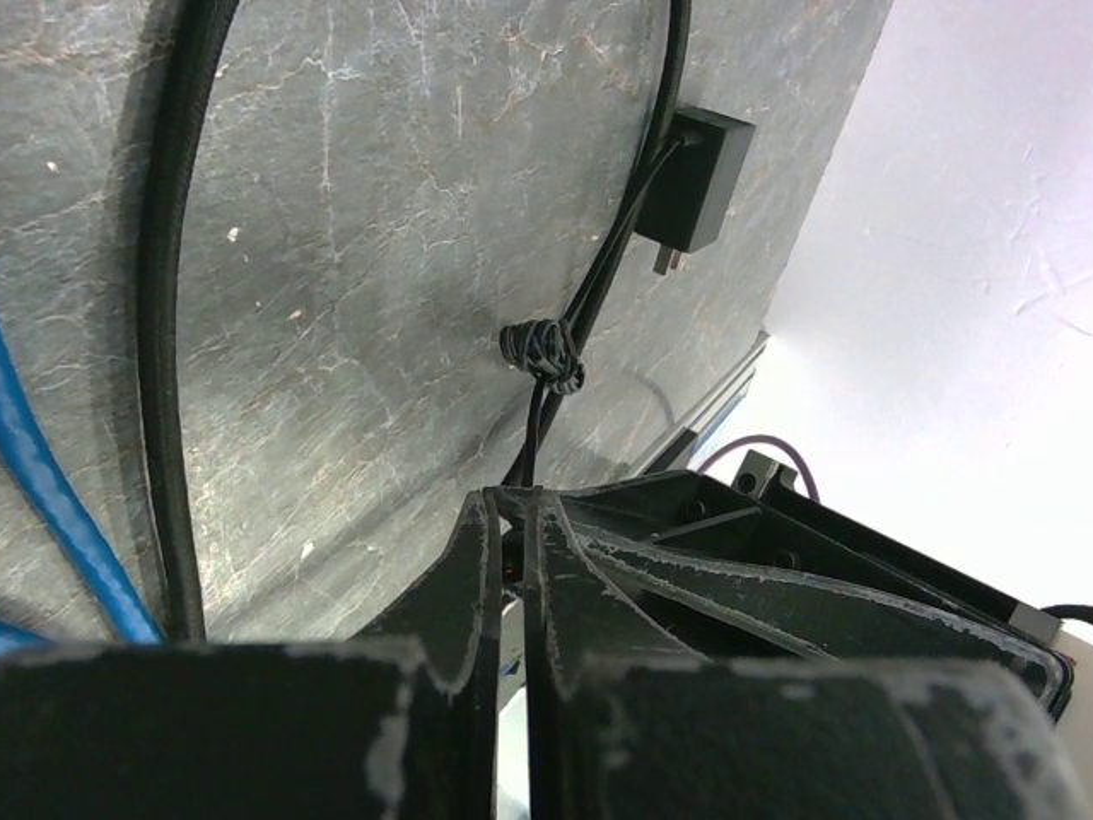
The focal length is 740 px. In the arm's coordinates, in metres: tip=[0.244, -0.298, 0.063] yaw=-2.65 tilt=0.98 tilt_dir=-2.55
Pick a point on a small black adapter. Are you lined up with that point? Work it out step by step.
Small black adapter: at (692, 187)
Spot straight below the gripper: (309, 393)
Gap right in the picture ~ 0.169 m
Gap up in the picture ~ -0.018 m, after correcting for the viewing angle (in raw pixels, the point is above the landing spot)
Picture right, in the arm's axes = (cos(yaw), sin(yaw)) = (cos(-2.65), sin(-2.65)) = (-0.882, -0.472)
Picture up, in the arm's axes = (-sin(yaw), cos(yaw)) = (0.472, -0.882)
Move = gap right * picture right + gap up * picture up = 0.169 * (-0.882, -0.472) + (-0.018) * (0.472, -0.882) = (-0.158, -0.064) m
Goal = tip + move = (0.244, -0.298) + (-0.158, -0.064) = (0.086, -0.362) m
Distance to move = sqrt((-0.158)**2 + (-0.064)**2) = 0.170 m
Lined up (within 0.02 m)? 0.170 >= 0.02, so no
